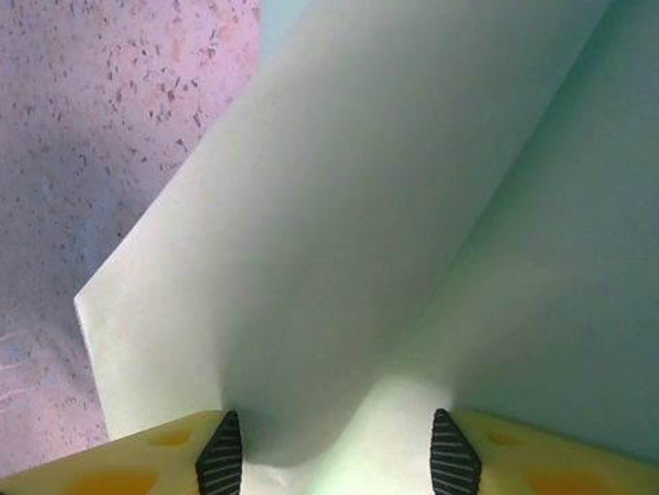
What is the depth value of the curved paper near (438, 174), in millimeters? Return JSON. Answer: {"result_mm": 83}
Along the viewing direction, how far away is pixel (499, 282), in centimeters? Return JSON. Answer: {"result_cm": 8.1}
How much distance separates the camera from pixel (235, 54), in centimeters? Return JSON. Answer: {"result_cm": 11.3}
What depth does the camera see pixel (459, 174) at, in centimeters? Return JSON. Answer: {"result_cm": 8.2}
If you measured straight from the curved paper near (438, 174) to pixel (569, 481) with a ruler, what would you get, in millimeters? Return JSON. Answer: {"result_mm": 45}
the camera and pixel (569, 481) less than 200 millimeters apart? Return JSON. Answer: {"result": true}
